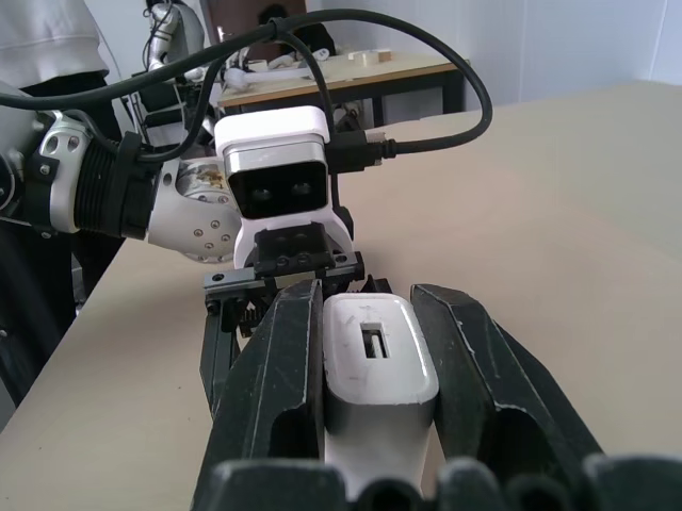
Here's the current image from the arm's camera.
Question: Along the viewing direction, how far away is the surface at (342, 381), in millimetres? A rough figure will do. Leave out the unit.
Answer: 79

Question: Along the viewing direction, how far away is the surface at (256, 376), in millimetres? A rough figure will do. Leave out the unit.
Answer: 64

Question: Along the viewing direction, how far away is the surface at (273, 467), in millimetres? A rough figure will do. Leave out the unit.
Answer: 51

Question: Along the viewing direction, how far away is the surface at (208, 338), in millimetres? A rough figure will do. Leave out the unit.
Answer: 191

